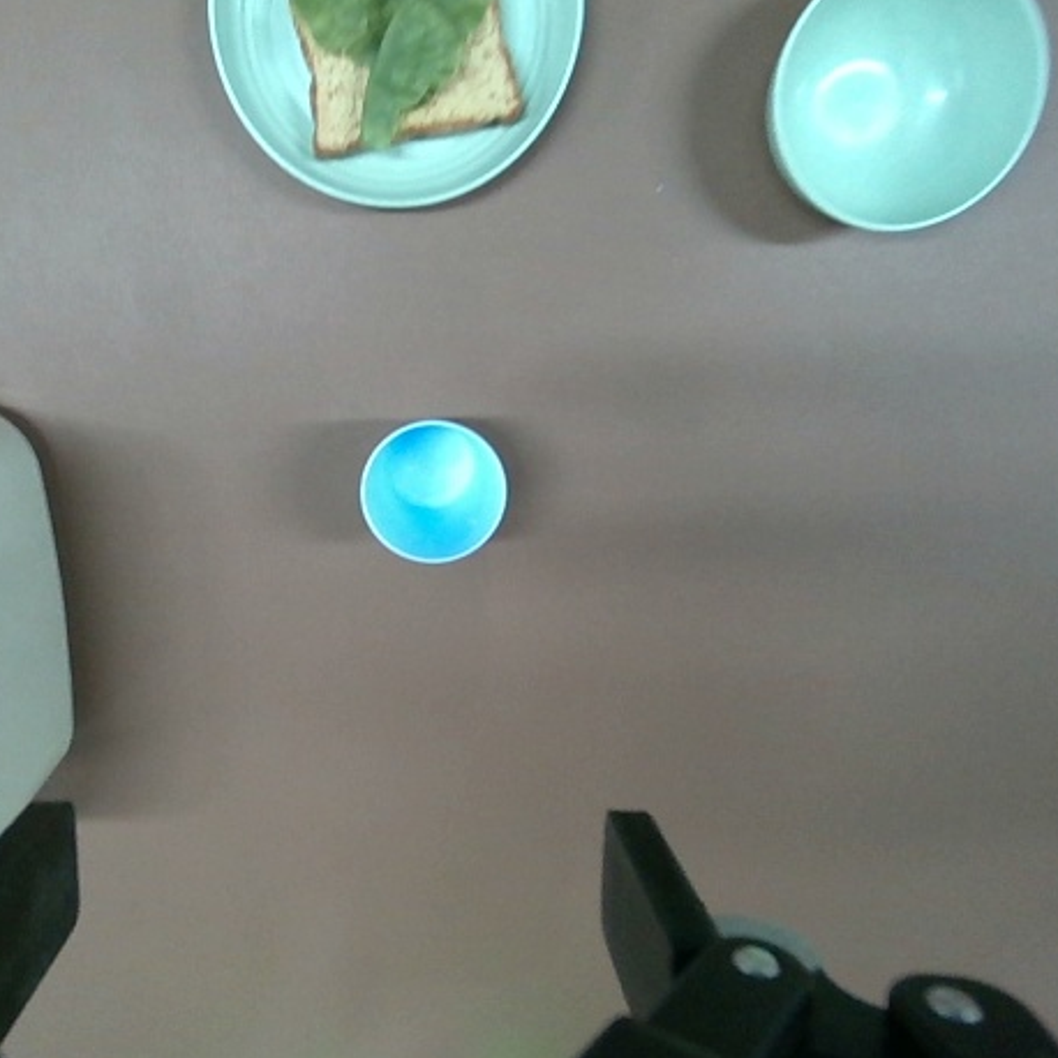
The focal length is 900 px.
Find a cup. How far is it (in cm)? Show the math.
Pixel: (433, 486)
Opposite edges: (361, 492), (507, 492)
Apparent size = 507 - 361 = 146 px
True size: about 8.4 cm
Distance from the camera = focal length * true size / apparent size = 900 * 8.4 / 146 = 51.8 cm
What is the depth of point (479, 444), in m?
0.516
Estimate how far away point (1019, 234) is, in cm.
51.6
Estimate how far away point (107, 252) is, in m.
0.529
